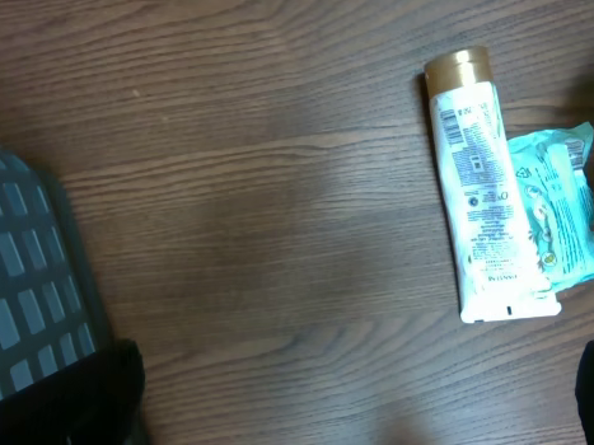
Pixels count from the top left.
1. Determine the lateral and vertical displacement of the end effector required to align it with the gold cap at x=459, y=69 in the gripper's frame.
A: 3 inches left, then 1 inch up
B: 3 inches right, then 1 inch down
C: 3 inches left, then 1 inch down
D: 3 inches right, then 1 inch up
D
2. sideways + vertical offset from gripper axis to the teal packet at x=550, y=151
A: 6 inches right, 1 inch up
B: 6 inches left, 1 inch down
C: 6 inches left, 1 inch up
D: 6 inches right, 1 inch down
D
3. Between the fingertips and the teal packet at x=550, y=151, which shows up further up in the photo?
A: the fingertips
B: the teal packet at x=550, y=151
B
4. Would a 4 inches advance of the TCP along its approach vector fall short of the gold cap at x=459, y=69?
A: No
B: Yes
B
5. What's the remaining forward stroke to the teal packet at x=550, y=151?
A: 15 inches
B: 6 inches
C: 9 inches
C
